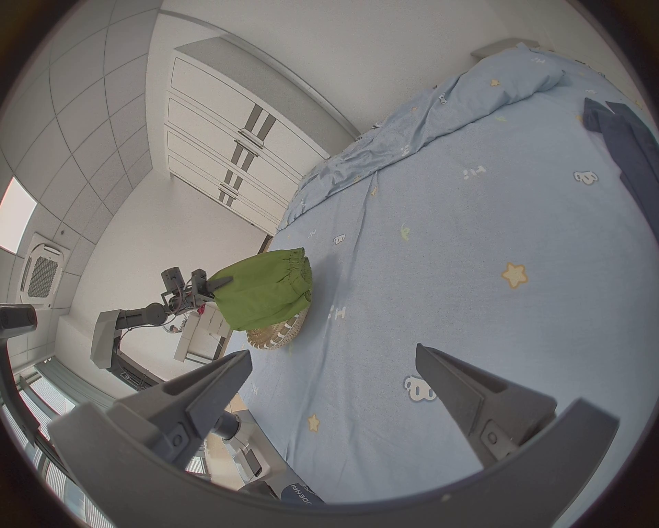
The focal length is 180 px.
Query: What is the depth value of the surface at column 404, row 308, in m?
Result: 0.284 meters
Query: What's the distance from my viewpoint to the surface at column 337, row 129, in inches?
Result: 51.1 inches
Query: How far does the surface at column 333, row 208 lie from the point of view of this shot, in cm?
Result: 71.5 centimeters
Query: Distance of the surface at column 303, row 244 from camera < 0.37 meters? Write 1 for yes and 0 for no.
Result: 0
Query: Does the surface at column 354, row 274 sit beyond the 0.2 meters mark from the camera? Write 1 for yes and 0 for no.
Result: 1
